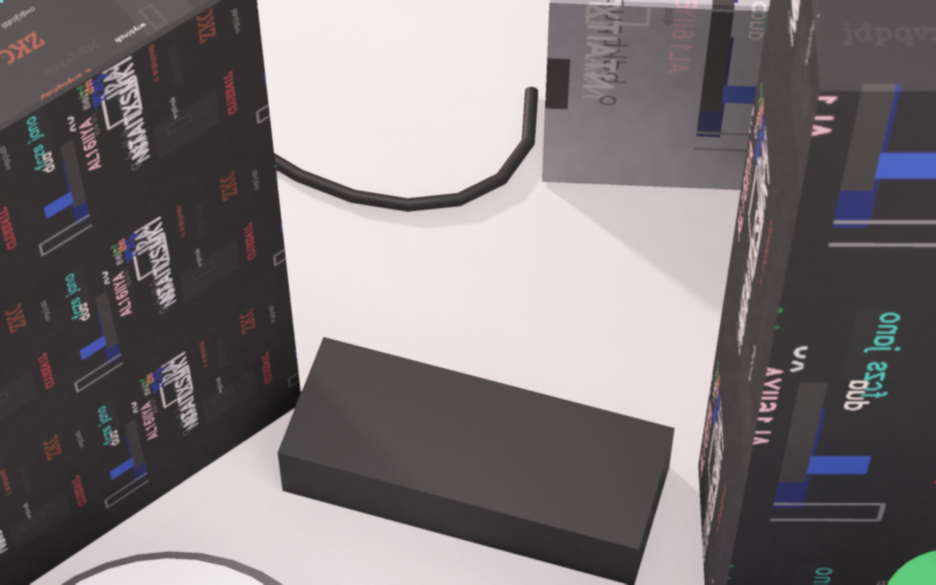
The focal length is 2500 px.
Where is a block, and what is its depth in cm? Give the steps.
Position in the image: (477, 460)
Edge pixels: (294, 409), (657, 507)
Apparent size = √((657 − 294)² + (507 − 409)²) = 376 px
Real size ≈ 9.1 cm
Distance = focal length × real size / apparent size = 2500 × 9.1 / 376 = 60.5 cm
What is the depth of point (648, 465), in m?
0.599
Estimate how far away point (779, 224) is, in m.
0.456
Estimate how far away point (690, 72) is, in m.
0.625
